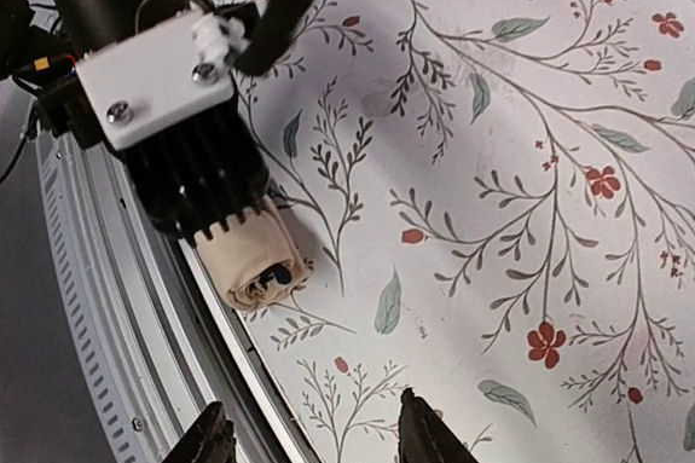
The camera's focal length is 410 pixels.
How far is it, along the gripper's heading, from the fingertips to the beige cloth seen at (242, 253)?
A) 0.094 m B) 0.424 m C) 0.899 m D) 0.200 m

A

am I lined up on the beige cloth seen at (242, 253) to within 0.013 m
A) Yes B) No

B

